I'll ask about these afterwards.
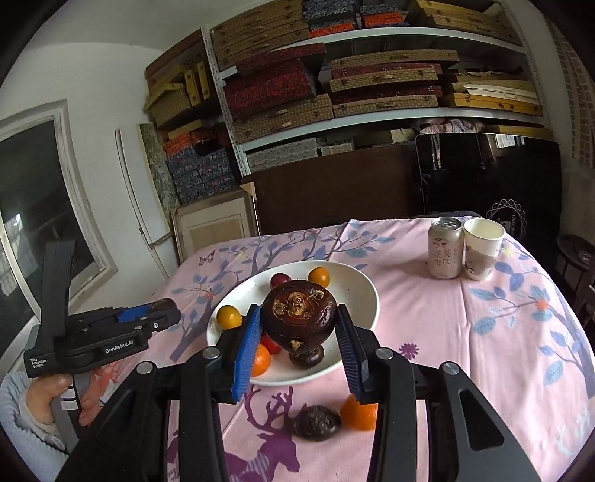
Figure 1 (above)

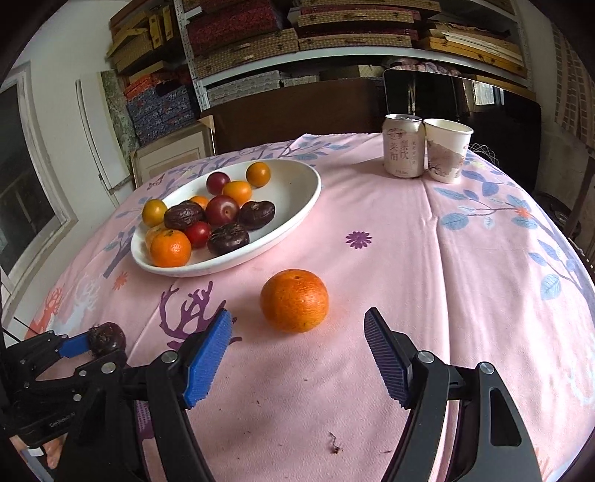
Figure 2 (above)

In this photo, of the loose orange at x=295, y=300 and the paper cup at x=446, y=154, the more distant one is the paper cup.
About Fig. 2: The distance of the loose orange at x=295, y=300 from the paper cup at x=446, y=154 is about 27.8 cm.
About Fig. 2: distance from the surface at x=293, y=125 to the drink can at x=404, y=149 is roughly 86.3 cm
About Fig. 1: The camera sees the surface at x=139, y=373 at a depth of 6.0 cm.
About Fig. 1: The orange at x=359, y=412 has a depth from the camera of 16.3 cm.
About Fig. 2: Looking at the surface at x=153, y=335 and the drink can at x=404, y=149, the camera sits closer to the surface at x=153, y=335.
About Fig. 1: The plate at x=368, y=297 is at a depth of 31.3 cm.
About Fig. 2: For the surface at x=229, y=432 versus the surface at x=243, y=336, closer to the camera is the surface at x=229, y=432.
